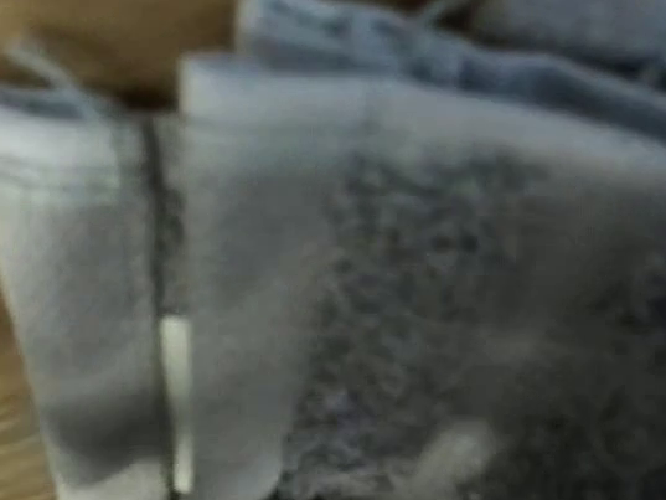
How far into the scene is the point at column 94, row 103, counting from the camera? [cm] about 9.4 cm
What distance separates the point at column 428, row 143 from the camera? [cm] about 9.3 cm
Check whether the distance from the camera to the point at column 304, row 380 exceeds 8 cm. yes
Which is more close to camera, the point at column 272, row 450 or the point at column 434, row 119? the point at column 434, row 119
